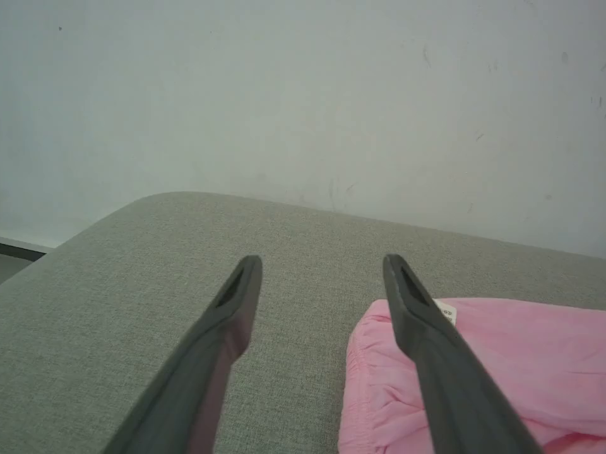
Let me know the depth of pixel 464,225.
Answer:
576mm.
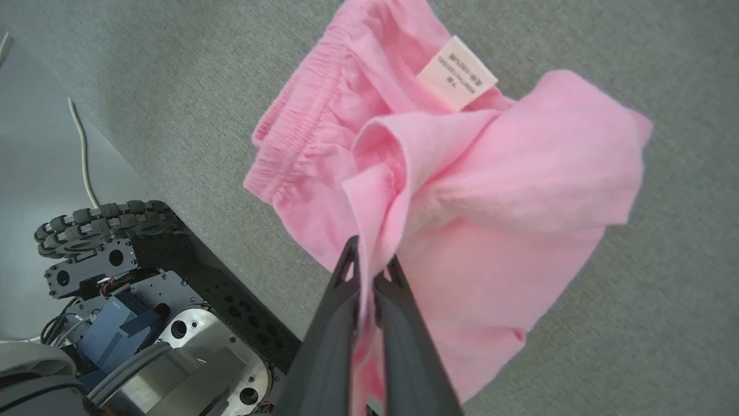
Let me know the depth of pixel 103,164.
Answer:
644mm.
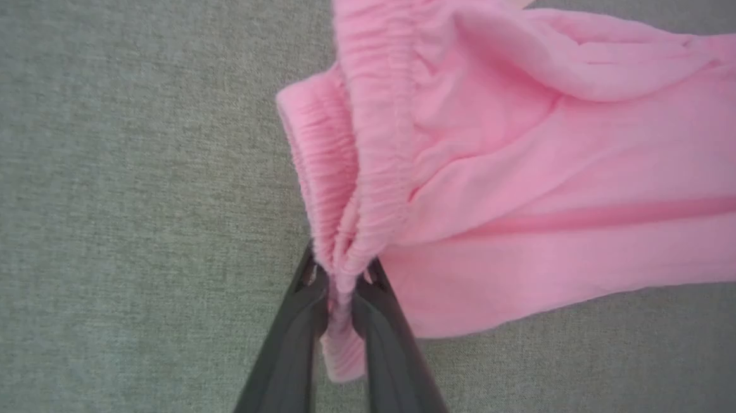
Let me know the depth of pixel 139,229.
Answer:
113mm.
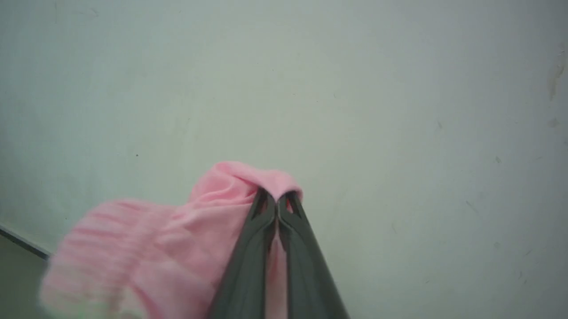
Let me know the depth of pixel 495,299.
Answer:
416mm.
